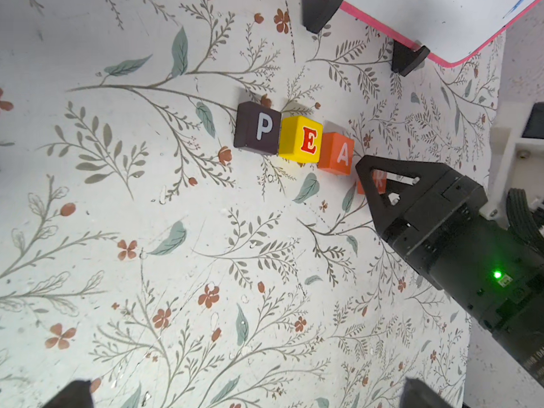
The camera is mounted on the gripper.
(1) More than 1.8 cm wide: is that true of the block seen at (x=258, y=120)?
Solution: yes
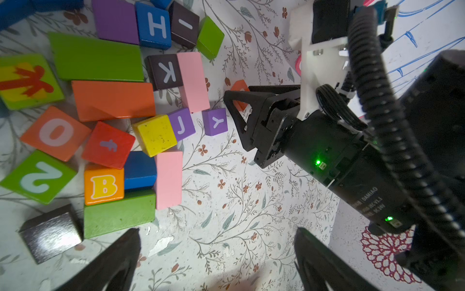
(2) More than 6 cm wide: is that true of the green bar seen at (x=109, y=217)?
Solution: no
